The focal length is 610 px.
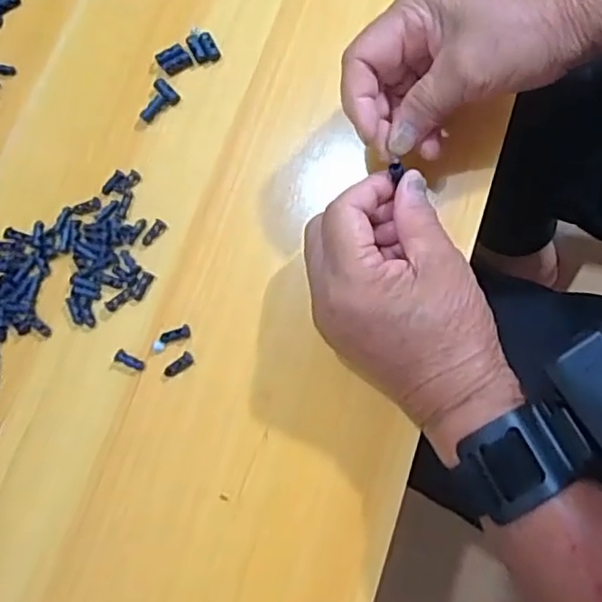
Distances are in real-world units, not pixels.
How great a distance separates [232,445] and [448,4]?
0.26 metres

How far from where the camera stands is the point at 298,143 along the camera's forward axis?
369 mm

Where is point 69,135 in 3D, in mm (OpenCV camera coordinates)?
(-144, -106, 388)

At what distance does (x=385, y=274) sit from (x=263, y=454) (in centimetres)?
12.8

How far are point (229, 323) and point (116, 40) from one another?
20.1cm

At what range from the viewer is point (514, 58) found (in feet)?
0.87

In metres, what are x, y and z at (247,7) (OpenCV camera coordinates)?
(-0.036, -0.193, 0.375)

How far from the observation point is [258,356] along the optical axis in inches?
14.22

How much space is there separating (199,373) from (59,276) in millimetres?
103

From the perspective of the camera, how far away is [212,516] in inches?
14.00

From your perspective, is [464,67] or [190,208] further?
[190,208]

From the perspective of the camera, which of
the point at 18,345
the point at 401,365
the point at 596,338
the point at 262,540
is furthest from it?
the point at 18,345

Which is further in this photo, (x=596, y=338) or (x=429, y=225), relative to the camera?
(x=429, y=225)

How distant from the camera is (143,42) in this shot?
38.3 cm

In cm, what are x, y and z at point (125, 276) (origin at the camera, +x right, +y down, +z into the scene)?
(-10.0, -1.8, 37.4)

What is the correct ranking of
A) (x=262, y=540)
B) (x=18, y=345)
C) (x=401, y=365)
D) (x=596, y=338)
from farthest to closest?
1. (x=18, y=345)
2. (x=262, y=540)
3. (x=401, y=365)
4. (x=596, y=338)

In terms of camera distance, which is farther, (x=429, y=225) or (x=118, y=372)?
(x=118, y=372)

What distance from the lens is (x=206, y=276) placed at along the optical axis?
1.204 ft

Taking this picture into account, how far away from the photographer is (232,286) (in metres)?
0.36

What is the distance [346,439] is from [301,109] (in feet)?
0.64

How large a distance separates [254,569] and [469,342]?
0.532 ft

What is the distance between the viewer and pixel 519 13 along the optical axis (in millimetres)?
261

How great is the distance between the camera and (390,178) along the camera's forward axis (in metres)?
0.31
